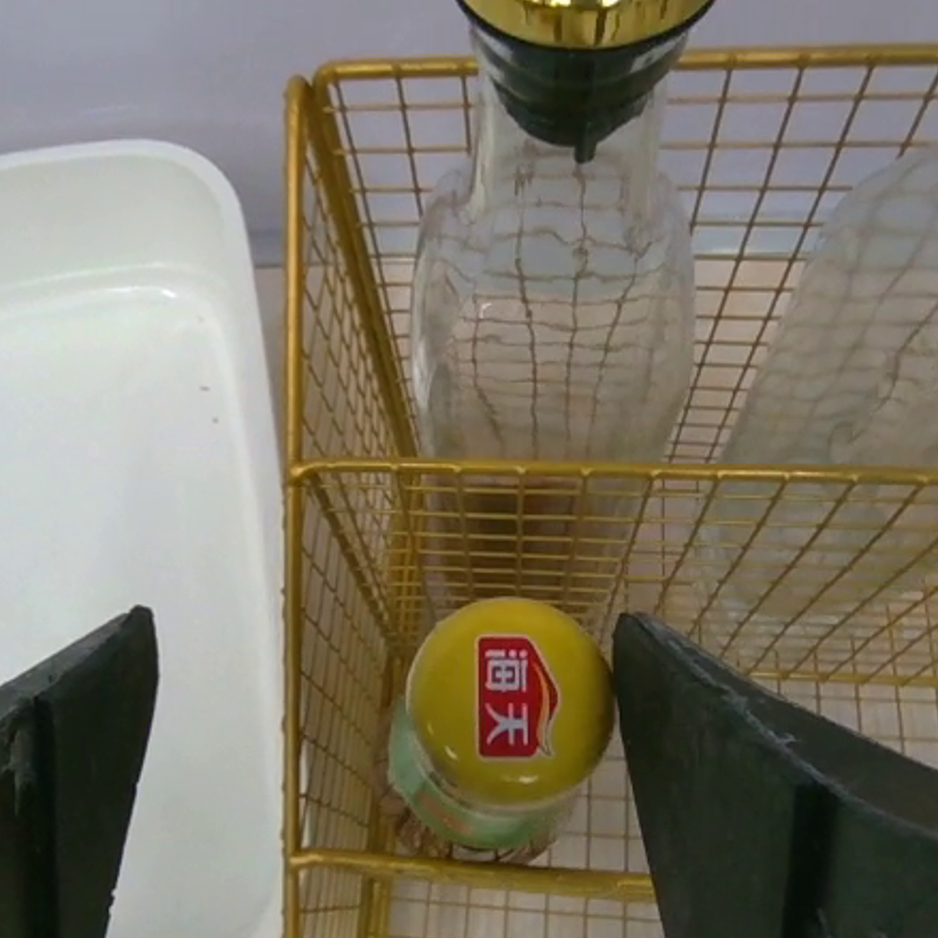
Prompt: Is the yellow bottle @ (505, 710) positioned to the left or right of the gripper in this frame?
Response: right

